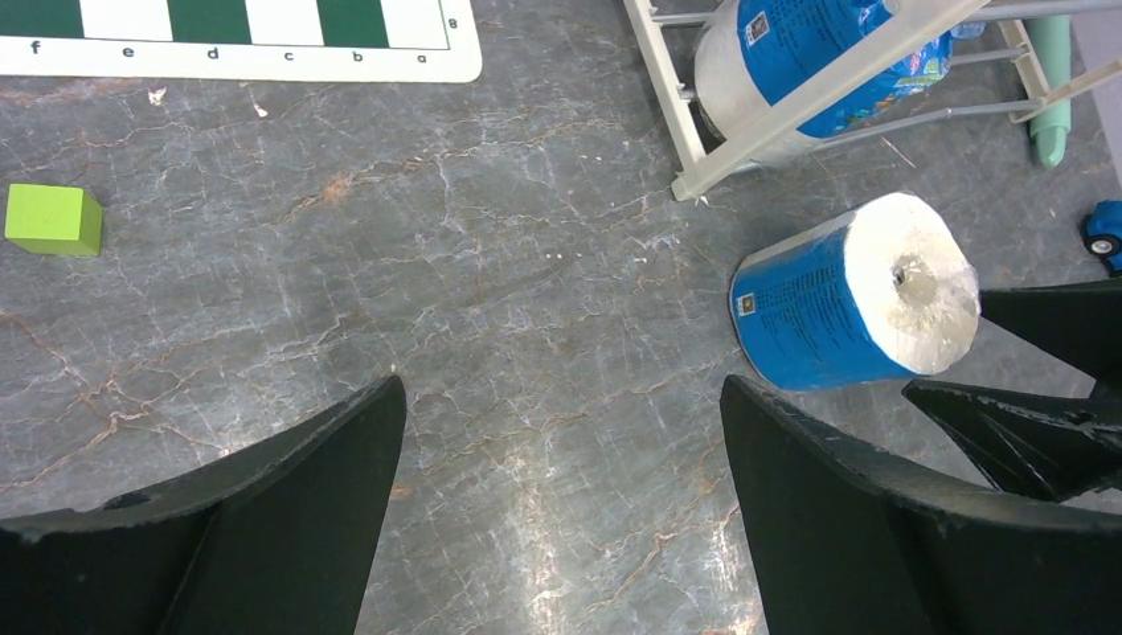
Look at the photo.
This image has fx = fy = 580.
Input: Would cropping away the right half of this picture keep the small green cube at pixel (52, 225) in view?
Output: yes
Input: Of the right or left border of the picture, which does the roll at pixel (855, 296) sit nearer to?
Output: right
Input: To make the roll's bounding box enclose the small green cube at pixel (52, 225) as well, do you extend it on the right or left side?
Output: left
